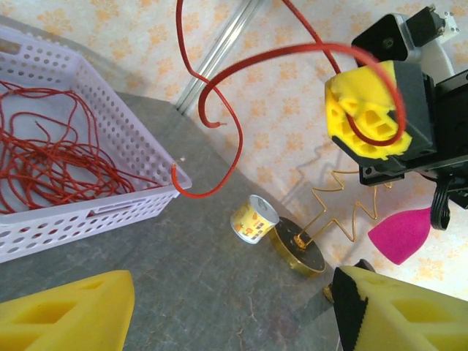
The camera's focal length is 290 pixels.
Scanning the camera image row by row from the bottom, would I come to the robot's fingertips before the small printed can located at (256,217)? Yes.
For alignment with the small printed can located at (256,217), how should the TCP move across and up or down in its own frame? It's 4.0 centimeters to the right and 22.7 centimeters down.
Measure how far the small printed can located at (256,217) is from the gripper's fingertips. About 43.9 centimeters straight-line.
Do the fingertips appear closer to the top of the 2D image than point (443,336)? Yes.
